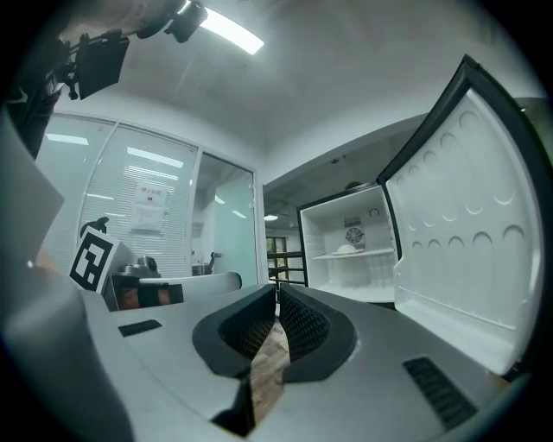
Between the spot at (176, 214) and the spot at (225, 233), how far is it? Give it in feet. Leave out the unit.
2.3
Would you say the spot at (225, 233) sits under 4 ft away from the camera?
No
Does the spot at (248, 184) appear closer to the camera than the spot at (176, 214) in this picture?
No
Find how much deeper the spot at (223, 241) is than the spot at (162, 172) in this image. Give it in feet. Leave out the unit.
2.0
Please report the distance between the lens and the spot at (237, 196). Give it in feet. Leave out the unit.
6.6
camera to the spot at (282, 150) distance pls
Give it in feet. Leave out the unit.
6.7
